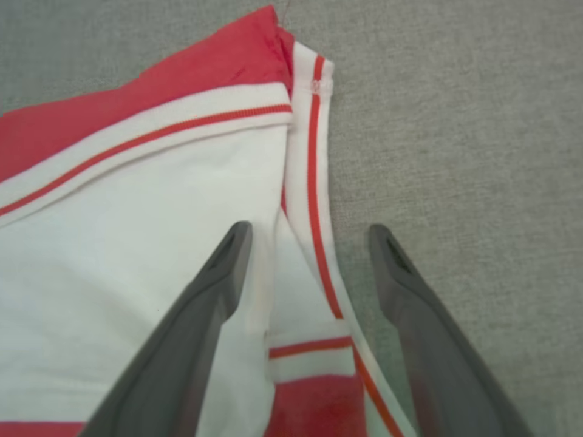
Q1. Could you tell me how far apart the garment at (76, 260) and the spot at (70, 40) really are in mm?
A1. approximately 118 mm

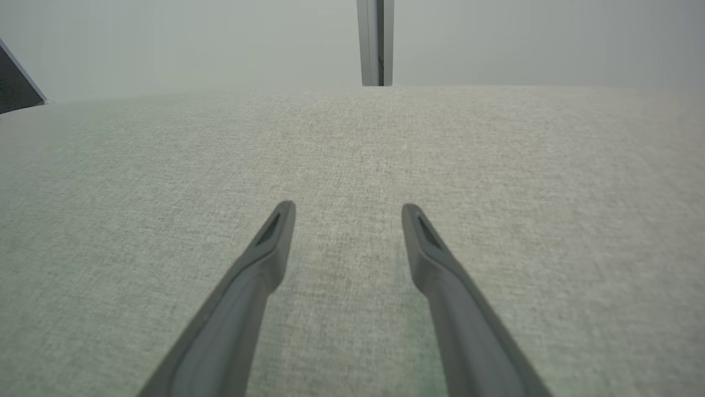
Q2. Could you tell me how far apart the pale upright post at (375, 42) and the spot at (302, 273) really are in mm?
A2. approximately 520 mm

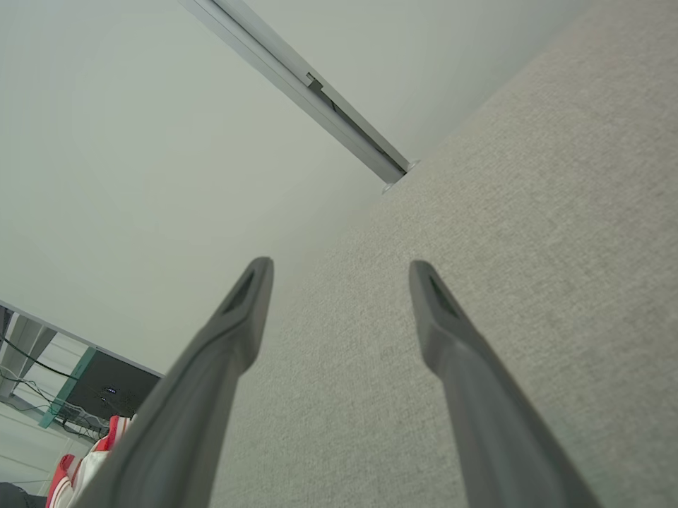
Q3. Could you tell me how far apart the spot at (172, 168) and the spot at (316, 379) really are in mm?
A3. approximately 610 mm

